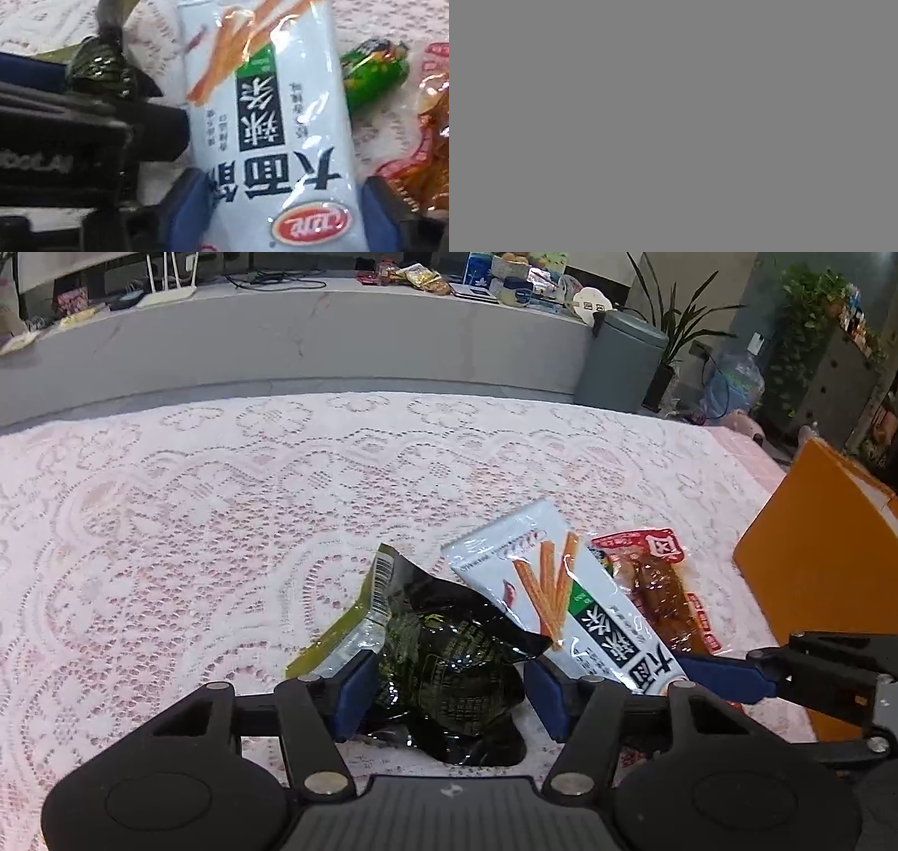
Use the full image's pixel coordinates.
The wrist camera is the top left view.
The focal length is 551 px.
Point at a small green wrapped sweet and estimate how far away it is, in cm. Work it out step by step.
Pixel: (371, 68)
Endpoints: (358, 46), (386, 94)
Apparent size = √((386 − 358)² + (94 − 46)²) = 56 px
Actual size ≈ 2.1 cm
Depth = focal length × actual size / apparent size = 551 × 2.1 / 56 = 20.7 cm
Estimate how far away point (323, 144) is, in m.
0.14
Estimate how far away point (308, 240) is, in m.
0.13
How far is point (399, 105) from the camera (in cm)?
21.0
